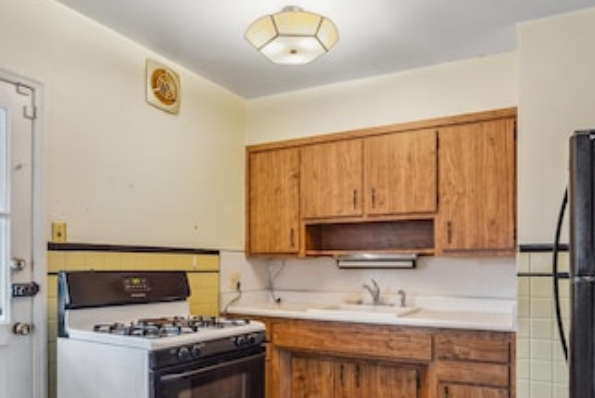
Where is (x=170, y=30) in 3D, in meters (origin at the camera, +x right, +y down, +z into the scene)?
(-0.71, -0.92, 2.86)

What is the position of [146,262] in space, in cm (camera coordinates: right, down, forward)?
(-91, 41, 289)

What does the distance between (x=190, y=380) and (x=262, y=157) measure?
7.02ft

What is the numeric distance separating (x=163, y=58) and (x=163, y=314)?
1.63 m

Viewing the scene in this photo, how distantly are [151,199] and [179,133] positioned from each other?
531 mm

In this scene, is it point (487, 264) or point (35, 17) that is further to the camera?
point (487, 264)

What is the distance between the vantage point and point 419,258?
3.33m

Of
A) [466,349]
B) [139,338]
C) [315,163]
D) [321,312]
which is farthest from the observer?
[315,163]

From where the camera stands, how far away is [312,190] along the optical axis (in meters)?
3.54

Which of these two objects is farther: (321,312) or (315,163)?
(315,163)

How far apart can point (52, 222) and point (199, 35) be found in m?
1.34

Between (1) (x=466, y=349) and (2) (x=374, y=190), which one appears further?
(2) (x=374, y=190)

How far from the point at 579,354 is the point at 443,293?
5.65 feet

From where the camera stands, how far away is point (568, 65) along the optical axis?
2530 millimetres

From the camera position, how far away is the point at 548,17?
262cm

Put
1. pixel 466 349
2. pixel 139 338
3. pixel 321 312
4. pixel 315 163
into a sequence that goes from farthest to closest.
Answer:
pixel 315 163, pixel 321 312, pixel 466 349, pixel 139 338

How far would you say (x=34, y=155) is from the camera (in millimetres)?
2417

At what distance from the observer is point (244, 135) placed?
13.0 feet

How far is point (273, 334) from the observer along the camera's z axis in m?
3.13

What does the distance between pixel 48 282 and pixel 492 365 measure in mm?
2369

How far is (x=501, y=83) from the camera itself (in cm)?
303

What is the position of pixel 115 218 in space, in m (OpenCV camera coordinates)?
(-1.03, 0.13, 2.75)

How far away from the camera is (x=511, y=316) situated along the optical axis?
2837 millimetres
